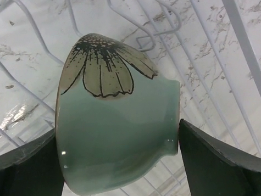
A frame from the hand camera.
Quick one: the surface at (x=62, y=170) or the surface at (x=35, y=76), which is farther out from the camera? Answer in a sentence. Measured from the camera, the farther of the surface at (x=35, y=76) and the surface at (x=62, y=170) is the surface at (x=35, y=76).
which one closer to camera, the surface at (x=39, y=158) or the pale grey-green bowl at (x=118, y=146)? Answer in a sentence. Between the surface at (x=39, y=158) and the pale grey-green bowl at (x=118, y=146), the lens is nearest to the surface at (x=39, y=158).
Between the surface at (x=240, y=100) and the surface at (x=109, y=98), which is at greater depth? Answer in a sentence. In this photo, of the surface at (x=240, y=100) and the surface at (x=109, y=98), the more distant one is the surface at (x=240, y=100).
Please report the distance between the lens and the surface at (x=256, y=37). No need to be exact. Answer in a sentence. Measured from the camera, the surface at (x=256, y=37) is 0.29 meters away.
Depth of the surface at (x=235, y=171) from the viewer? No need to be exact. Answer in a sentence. Along the camera's viewing axis, the surface at (x=235, y=171) is 0.07 meters out.
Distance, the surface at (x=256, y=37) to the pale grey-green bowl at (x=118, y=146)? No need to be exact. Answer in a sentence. A straight line from the surface at (x=256, y=37) to the pale grey-green bowl at (x=118, y=146) would be 0.27 meters long.
